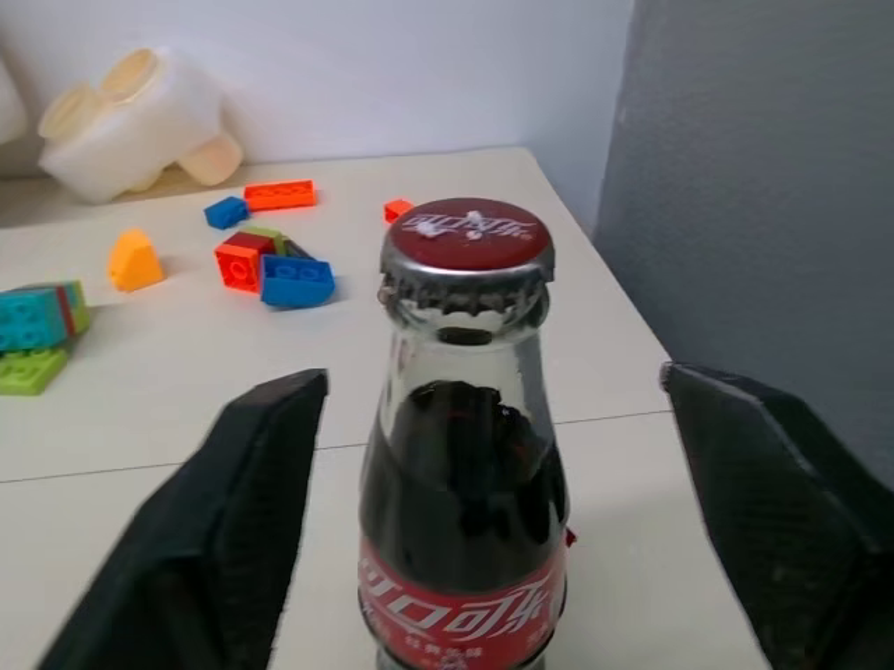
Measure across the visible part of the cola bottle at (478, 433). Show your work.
True size ≈ 3.8 cm
Edges: (370, 433), (553, 433)
Size in pixels = 553 − 370 = 183 px
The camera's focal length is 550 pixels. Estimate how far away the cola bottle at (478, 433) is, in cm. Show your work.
Depth = focal length × true size ÷ size in pixels = 550 × 3.8 ÷ 183 = 11.4 cm
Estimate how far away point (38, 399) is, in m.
0.305
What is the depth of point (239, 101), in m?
0.534
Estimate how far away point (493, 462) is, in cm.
10.4
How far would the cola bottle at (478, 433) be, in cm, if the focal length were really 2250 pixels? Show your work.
Depth = focal length × true size ÷ size in pixels = 2250 × 3.8 ÷ 183 = 46.7 cm
